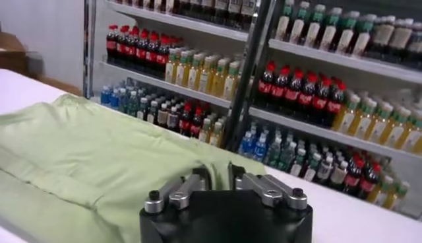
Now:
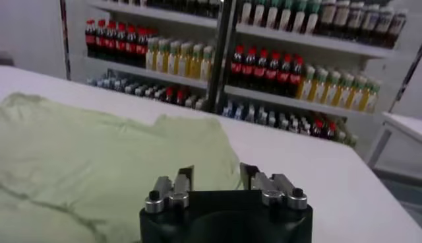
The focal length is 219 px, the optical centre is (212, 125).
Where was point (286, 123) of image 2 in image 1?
[318, 156]
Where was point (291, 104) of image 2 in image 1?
[327, 136]
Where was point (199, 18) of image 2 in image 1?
[228, 29]
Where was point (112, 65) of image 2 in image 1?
[131, 73]
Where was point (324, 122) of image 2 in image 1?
[365, 161]
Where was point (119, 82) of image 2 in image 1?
[135, 92]
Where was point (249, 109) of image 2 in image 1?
[275, 137]
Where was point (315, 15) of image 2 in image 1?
[366, 34]
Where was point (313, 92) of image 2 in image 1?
[356, 125]
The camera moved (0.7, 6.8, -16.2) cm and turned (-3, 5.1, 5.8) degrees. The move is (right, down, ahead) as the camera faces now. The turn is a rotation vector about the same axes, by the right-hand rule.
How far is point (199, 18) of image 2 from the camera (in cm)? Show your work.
Match in image 1: (228, 29)
Lens distortion: small
With the camera's turn undone = (228, 29) rotated by (3, -5.1, -5.8) degrees = (198, 15)
Disparity in y = 15 - 18 = -3 px, too small to triangulate
Depth ≈ 124.2 cm
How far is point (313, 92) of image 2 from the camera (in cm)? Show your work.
Match in image 1: (356, 125)
Lens distortion: small
With the camera's turn undone = (356, 125) rotated by (3, -5.1, -5.8) degrees = (329, 101)
Disparity in x = 329 - 313 = 16 px
Pixels from centre = 329 - 212 = 117 px
Depth = (focal length · move right - pixels from centre · move ahead) / disparity = (219 · 0.7 - 117 · (-16.2)) / 16 = (153.3 - (-1895.4)) / 16 = 2048.7 / 16 = 128.0 cm
